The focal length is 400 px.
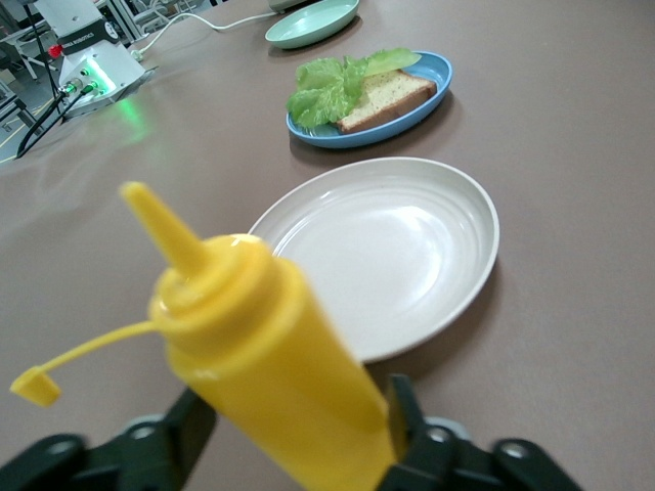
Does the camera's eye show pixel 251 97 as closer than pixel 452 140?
No

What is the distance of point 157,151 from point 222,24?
0.769 metres

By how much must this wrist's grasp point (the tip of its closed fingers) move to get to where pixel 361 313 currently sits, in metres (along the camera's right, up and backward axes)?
(0.032, 0.015, -0.104)

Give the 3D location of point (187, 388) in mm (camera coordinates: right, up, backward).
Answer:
(-50, -49, -137)

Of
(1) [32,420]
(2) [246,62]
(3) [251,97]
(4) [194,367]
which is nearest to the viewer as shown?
(4) [194,367]

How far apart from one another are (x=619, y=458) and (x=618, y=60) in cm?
37.5

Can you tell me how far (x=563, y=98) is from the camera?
1.205 feet

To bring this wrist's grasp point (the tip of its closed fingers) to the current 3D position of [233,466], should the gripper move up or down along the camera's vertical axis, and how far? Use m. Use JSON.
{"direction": "down", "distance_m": 0.068}

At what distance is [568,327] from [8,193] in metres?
0.887

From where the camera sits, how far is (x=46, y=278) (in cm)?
45.4

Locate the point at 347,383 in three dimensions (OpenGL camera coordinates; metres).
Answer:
(0.006, -0.046, -0.135)

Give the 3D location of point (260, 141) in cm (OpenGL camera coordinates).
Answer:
(-9.1, 13.9, -51.9)

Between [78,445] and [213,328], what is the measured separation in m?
0.050

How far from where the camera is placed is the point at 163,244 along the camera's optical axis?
0.319ft

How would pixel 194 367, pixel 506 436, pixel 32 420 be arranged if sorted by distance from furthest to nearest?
pixel 32 420 → pixel 506 436 → pixel 194 367

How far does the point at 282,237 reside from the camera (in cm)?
34.4

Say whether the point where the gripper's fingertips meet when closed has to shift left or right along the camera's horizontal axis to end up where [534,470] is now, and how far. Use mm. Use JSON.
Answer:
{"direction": "right", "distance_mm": 60}

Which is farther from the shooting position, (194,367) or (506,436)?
(506,436)

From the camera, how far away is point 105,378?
0.312 m

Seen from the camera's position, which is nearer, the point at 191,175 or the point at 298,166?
the point at 298,166

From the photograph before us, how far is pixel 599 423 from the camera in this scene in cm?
18.4

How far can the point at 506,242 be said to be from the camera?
0.901 ft

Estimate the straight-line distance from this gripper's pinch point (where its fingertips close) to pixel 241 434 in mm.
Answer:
105

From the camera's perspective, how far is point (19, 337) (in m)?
0.390

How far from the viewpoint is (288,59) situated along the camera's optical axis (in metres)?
0.725

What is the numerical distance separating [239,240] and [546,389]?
179 mm

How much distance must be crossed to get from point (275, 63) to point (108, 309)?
0.549 metres
